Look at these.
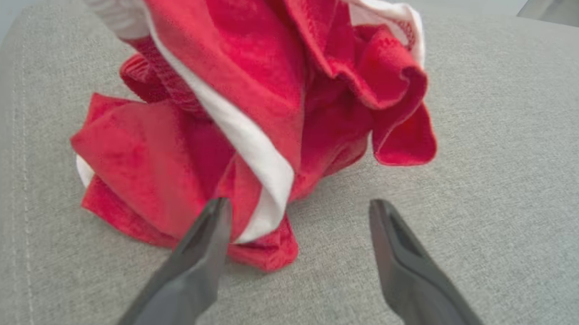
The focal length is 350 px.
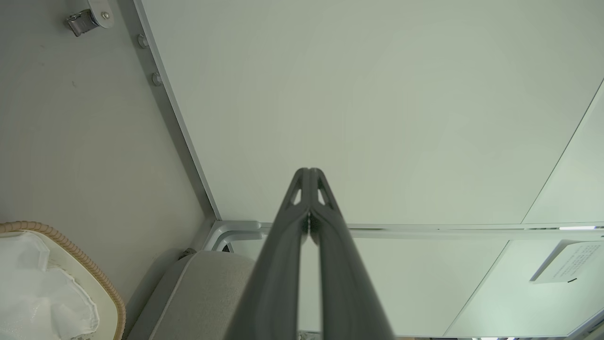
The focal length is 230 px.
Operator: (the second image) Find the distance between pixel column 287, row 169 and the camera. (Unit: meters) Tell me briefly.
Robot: The camera depth at pixel column 287, row 169 is 0.564 metres.
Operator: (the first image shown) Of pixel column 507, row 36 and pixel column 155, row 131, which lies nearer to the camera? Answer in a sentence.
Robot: When pixel column 507, row 36 and pixel column 155, row 131 are compared by distance to the camera, the closer is pixel column 155, row 131.
